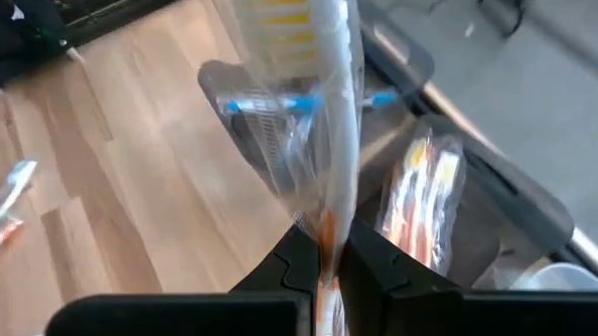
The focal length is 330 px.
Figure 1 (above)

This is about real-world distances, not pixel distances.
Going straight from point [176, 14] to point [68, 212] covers 11.8 inches.
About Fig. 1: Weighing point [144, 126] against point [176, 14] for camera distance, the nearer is point [144, 126].
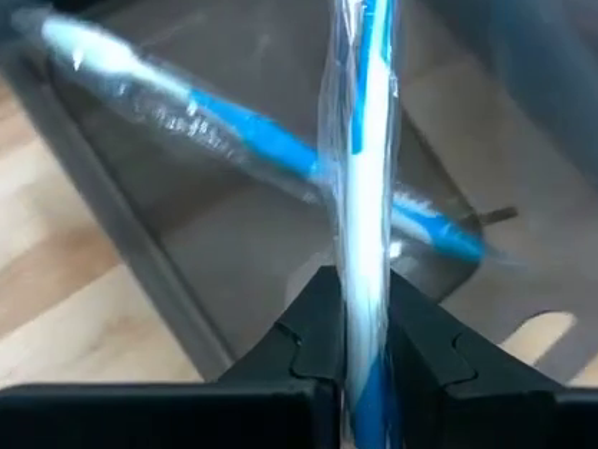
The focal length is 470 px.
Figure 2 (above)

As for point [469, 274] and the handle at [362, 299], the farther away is point [469, 274].
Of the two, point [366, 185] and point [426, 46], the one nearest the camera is point [366, 185].
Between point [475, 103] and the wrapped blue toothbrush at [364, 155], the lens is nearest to the wrapped blue toothbrush at [364, 155].
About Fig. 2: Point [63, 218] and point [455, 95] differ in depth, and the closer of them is point [63, 218].
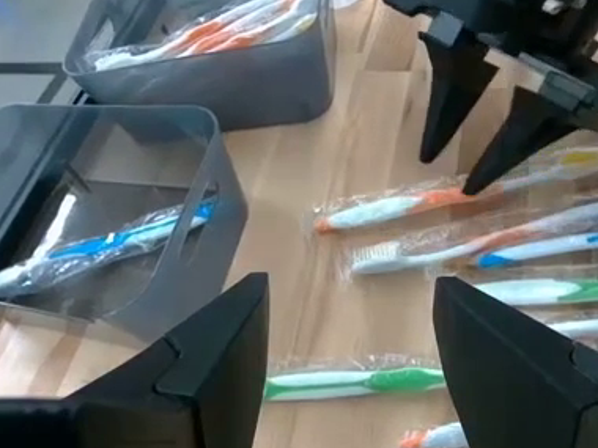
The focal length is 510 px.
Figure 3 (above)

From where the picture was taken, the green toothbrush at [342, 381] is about 10.8 inches away.
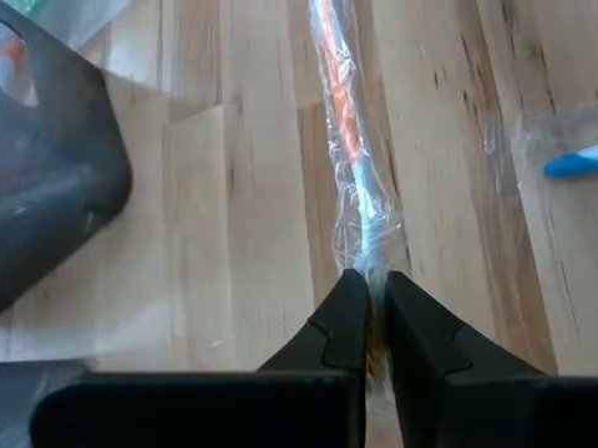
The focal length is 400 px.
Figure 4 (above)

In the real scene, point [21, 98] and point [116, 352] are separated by 5.6 inches, point to point.
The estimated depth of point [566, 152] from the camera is 5.3 inches.
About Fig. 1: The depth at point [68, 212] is 13.7 inches.
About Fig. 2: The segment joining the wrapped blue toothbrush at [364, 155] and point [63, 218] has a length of 5.2 inches.
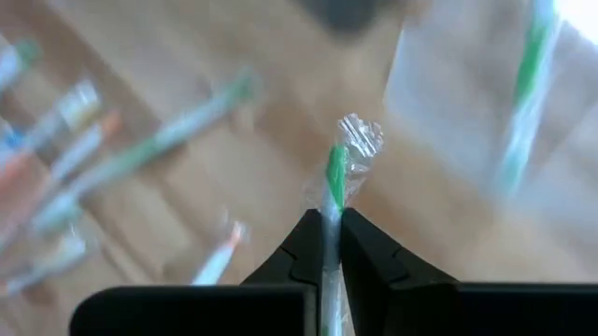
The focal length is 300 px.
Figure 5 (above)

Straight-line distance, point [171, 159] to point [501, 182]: 9.2 inches.
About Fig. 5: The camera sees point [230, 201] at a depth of 8.5 inches.
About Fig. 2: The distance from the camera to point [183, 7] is 7.5 inches.
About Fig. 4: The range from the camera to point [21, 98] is 8.6 inches.
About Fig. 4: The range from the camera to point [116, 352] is 9.1 inches.
